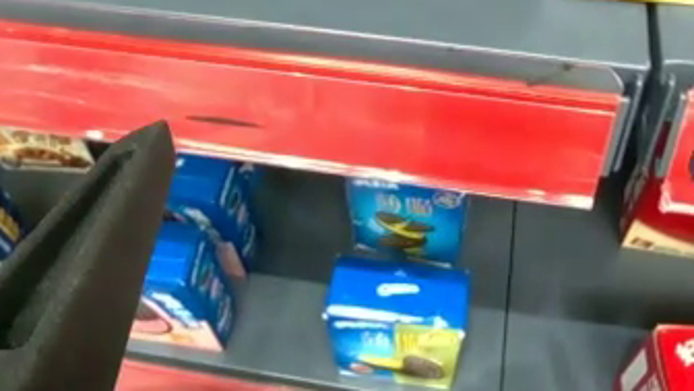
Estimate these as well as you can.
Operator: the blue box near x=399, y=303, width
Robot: 9.8 cm
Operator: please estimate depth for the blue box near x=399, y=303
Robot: 47.5 cm
